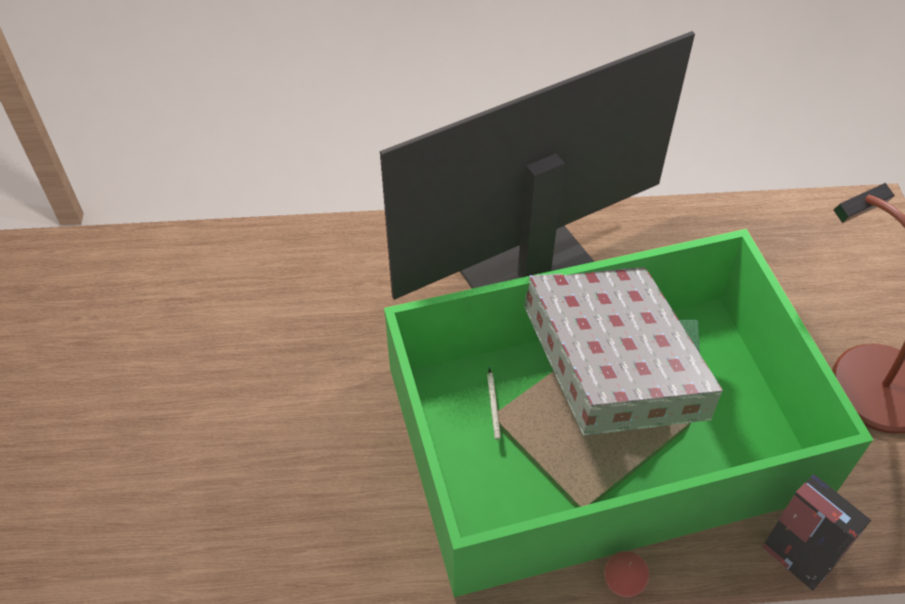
Between the box located at (619, 351) and the monitor located at (529, 173), how far is it? No need to be exact. Don't use digits.
thirty-two centimetres
For this image, determine the depth of the box located at (619, 351). No need to be exact. Don't use digits.
one hundred forty centimetres
What's the z-distance of point (331, 74) from the camera? No need to be exact. Don't use digits.
three hundred three centimetres
Roughly how far is the pen located at (493, 405) from point (432, 506) in the actual scene? No need to be exact. Don't use digits.
twenty-one centimetres
Range to the pen located at (493, 405)? No need to be exact. Don't use digits.
one hundred fifty-five centimetres
